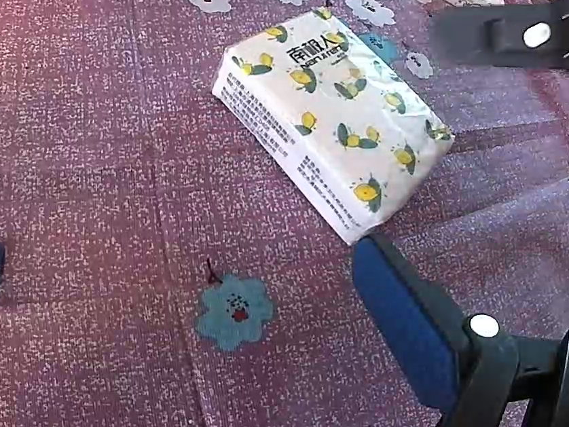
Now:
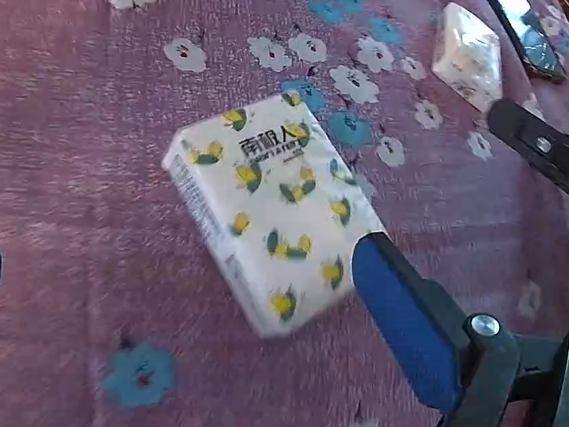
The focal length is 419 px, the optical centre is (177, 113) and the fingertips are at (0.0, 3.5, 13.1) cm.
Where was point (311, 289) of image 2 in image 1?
[391, 176]
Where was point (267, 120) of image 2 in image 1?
[306, 32]
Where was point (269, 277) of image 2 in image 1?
[348, 170]
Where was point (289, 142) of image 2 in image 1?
[332, 48]
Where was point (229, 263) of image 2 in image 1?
[303, 169]
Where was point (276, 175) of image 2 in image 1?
[329, 76]
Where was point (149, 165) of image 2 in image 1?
[198, 98]
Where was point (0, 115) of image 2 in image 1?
[37, 75]
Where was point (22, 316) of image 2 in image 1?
[95, 270]
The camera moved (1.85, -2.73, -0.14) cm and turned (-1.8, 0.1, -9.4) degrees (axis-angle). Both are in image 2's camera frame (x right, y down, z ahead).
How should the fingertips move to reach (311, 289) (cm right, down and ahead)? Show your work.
Match in image 1: (391, 176)
Lens distortion: too large to triangulate
Estimated depth ≈ 11.2 cm
Right of the camera ≈ 4.0 cm
Down from the camera ≈ 5.2 cm
Offset = (right, down, depth) - fingertips = (4.0, 5.2, 11.2) - (0.0, 3.5, 13.1) = (4.0, 1.7, -1.9) cm
Is that point where the fingertips would close? maybe
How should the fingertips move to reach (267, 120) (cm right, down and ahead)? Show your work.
Match in image 1: (306, 32)
Lens distortion: small
Corrected for the turn = (306, 32) rotated by (1.8, -0.1, 9.4) degrees = (319, 41)
Parallax in y = 41 - 120 = -79 px
Pixels from centre = 41 - 113 = -72 px
Depth = (focal length × move down - pixels from centre × move ahead) / parallax = (419 × (-2.73) - (-72) × (-0.14)) / (-79) = (-1143.87 - 10.08) / (-79) = -1153.95 / (-79) = 14.6 cm
Right of the camera = (x - centre x) × depth / focal length = (267 - 177) × 14.6 / 419 = 3.1 cm
Down from the camera = (y - centre y) × depth / focal length = (120 - 113) × 14.6 / 419 = 0.2 cm
Offset = (right, down, depth) - fingertips = (3.1, 0.2, 14.6) - (0.0, 3.5, 13.1) = (3.1, -3.3, 1.5) cm
Is that point where the fingertips would close? no
